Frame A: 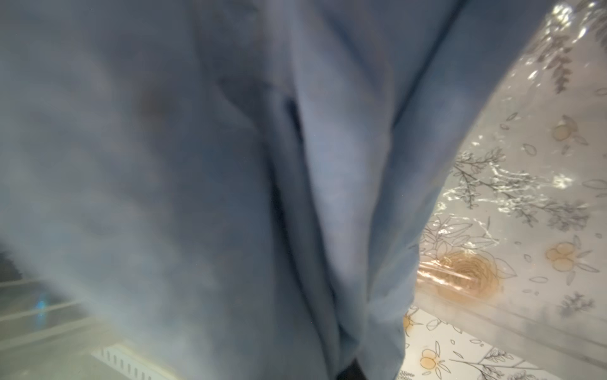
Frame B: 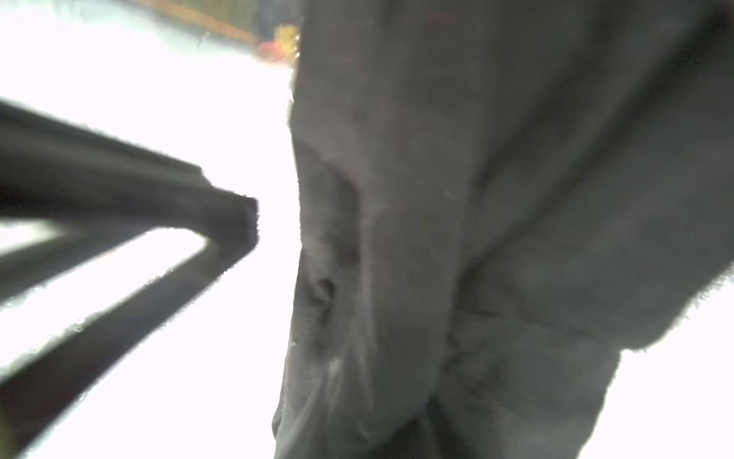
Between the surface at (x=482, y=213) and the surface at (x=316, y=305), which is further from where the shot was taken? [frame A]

surface at (x=482, y=213)

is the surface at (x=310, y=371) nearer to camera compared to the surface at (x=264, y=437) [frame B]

yep

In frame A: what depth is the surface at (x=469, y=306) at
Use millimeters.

147

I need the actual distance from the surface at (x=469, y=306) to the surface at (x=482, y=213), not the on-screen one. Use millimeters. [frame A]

63

